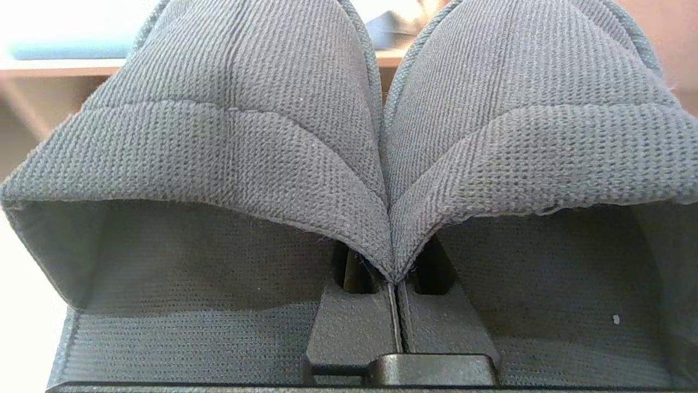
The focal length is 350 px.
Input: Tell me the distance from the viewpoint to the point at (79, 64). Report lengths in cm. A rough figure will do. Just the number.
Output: 69
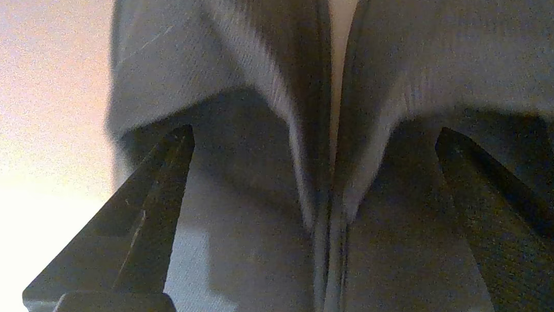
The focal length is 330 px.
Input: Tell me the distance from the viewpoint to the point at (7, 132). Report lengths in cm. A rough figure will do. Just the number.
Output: 17
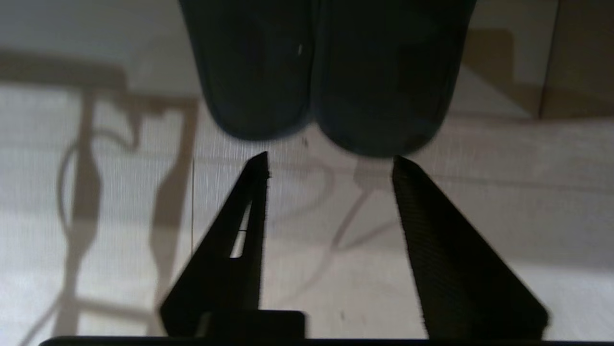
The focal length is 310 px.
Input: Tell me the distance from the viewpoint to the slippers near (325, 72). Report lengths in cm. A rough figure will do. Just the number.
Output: 17
